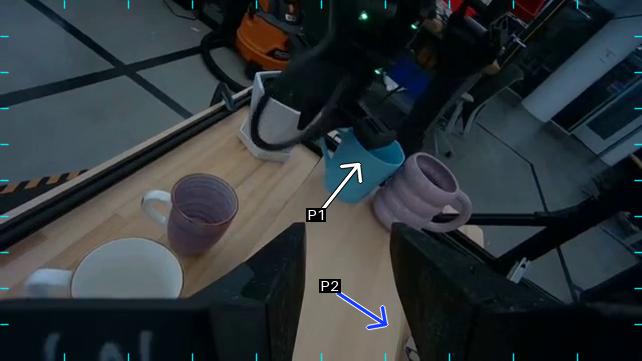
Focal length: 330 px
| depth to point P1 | 43.5 cm. |
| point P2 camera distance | 37.8 cm. |
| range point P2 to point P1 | 19.9 cm. |
